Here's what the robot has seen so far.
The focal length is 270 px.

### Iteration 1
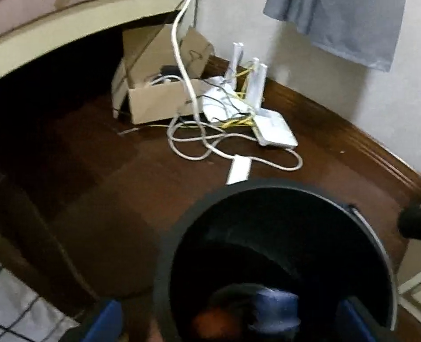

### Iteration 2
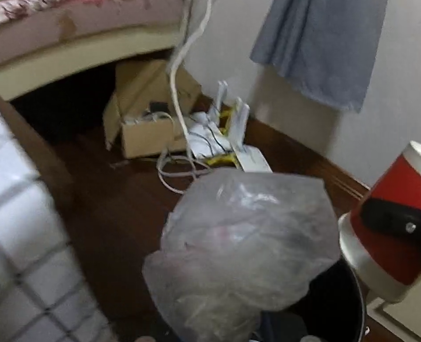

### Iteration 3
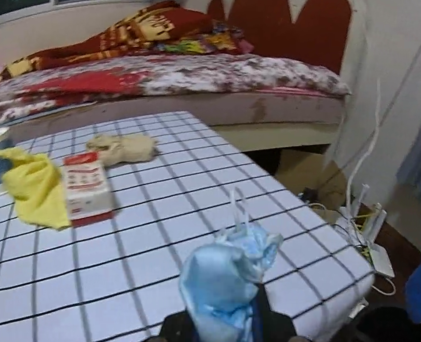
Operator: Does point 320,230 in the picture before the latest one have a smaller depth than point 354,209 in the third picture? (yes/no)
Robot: yes
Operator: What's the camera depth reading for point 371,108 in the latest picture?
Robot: 923 mm
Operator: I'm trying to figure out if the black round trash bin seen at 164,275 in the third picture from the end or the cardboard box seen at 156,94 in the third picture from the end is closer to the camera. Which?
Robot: the black round trash bin
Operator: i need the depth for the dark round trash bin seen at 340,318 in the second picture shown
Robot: 294 mm
